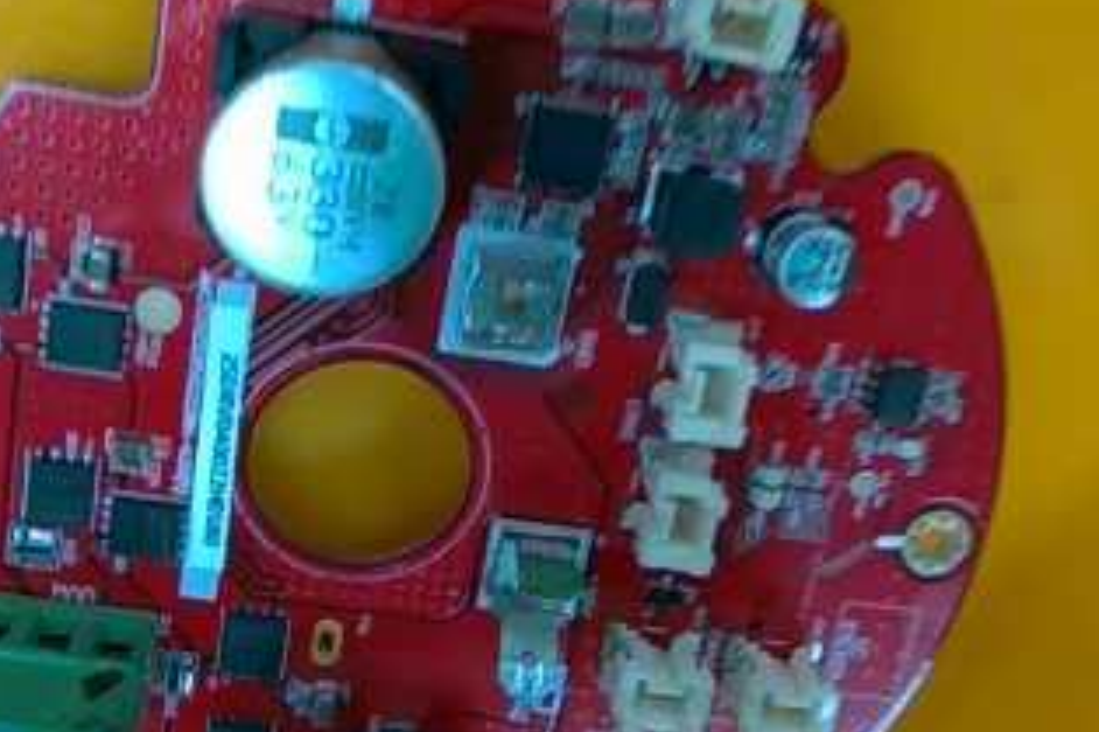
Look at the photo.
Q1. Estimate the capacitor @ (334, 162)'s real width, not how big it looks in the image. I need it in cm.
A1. About 1.6 cm

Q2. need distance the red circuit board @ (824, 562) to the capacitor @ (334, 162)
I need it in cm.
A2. About 5.9 cm

